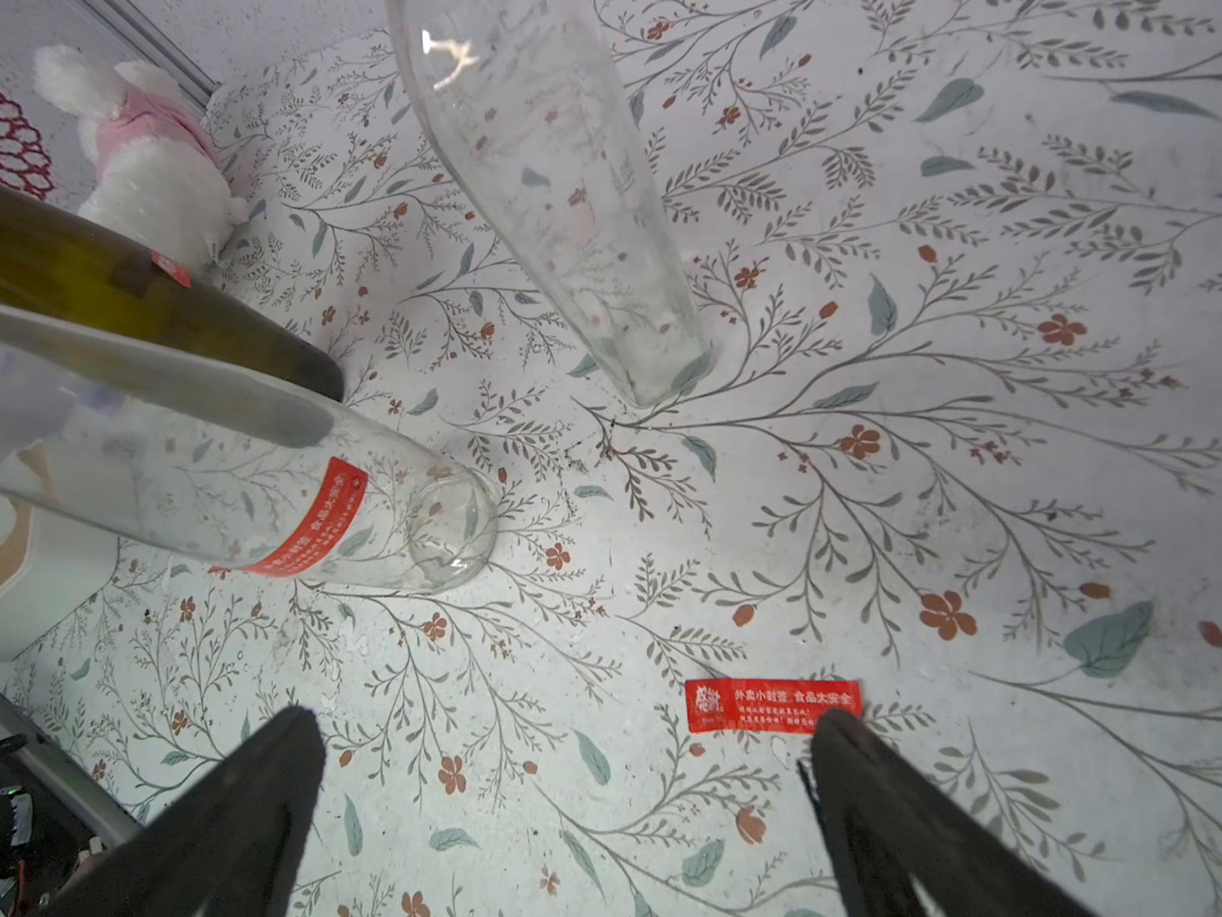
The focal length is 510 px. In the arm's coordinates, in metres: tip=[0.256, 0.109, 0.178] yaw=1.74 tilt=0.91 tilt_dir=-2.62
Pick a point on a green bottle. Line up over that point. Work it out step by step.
Green bottle: at (38, 254)
Spot straight below the gripper: (715, 697)
Offset right in the picture ≈ -0.282 m
Offset up in the picture ≈ 0.187 m
Picture right, in the arm's axes = (cos(yaw), sin(yaw)) = (cos(1.74), sin(1.74)) = (-0.168, 0.986)
Picture up, in the arm's axes = (-sin(yaw), cos(yaw)) = (-0.986, -0.168)
Move = offset right × picture right + offset up × picture up = -0.282 × (-0.168, 0.986) + 0.187 × (-0.986, -0.168) = (-0.137, -0.309) m
Goal = tip + move = (0.256, 0.109) + (-0.137, -0.309) = (0.119, -0.200) m
Distance to move = √((-0.137)² + (-0.309)²) = 0.338 m
Lined up already (within 0.02 m)? 0.338 ≥ 0.02, so no
